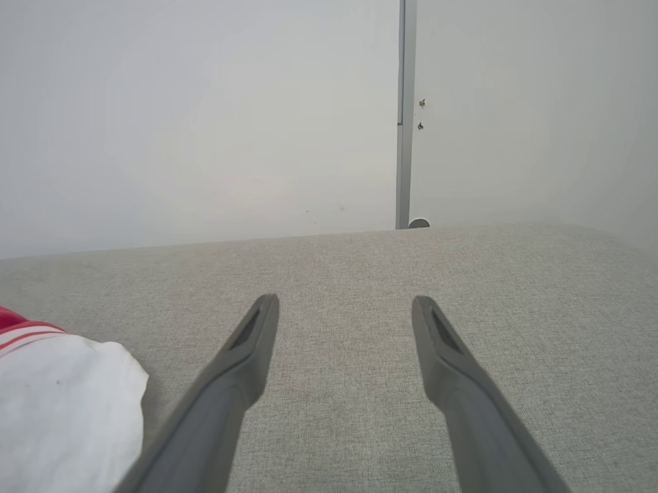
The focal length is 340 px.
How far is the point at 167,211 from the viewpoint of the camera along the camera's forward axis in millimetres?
610

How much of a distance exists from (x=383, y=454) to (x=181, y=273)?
0.262 m

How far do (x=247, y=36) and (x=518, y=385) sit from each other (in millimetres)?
532

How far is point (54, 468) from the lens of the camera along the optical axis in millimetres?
159

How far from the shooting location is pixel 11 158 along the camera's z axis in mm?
558

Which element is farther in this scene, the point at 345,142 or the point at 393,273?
the point at 345,142

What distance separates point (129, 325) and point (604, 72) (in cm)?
78.1

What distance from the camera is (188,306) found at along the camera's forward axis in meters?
0.297

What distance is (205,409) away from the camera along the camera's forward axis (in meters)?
0.071

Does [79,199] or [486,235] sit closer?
[486,235]

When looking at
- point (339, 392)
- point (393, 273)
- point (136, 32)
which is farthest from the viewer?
point (136, 32)

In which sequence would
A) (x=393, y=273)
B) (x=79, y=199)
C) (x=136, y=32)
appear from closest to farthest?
(x=393, y=273) < (x=136, y=32) < (x=79, y=199)

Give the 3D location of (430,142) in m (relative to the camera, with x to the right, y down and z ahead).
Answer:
(0.187, -0.191, 0.617)

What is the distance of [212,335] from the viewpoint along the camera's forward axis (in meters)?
0.264

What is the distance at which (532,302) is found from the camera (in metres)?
0.273

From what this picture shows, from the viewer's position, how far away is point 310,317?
0.273m

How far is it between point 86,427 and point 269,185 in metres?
0.460

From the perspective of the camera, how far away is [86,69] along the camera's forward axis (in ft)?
1.639

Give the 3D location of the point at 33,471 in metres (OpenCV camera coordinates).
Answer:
(-0.136, 0.104, 0.155)

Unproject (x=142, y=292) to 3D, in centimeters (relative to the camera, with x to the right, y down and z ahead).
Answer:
(-17.5, 4.3, 32.5)

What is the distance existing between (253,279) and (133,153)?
38.4 cm

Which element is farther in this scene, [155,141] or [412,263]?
[155,141]

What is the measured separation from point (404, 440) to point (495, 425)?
5.52 inches
